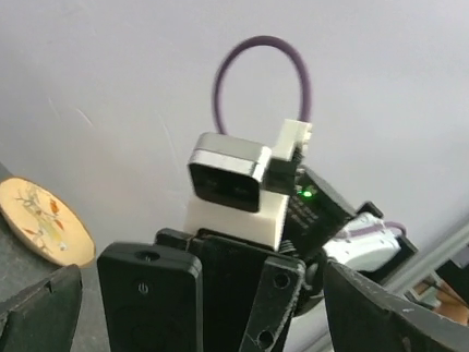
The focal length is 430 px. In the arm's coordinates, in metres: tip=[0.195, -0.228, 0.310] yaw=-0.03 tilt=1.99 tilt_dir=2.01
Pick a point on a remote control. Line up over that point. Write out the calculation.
Remote control: at (151, 282)
Where the gripper would land: (190, 283)
Gap right in the picture ≈ -0.009 m
Gap up in the picture ≈ 0.002 m
Picture right, in the arm's axes = (cos(yaw), sin(yaw)) = (cos(-0.03), sin(-0.03)) = (1.000, -0.030)
Picture up, in the arm's axes = (-sin(yaw), cos(yaw)) = (0.030, 1.000)
Move = gap right × picture right + gap up × picture up = -0.009 × (1.000, -0.030) + 0.002 × (0.030, 1.000) = (-0.009, 0.002) m
New position = tip + move = (0.195, -0.228) + (-0.009, 0.002) = (0.186, -0.226) m
Distance to move = √((-0.009)² + 0.002²) = 0.009 m
Lined up before the move (within 0.02 m)? 0.009 < 0.02, so yes
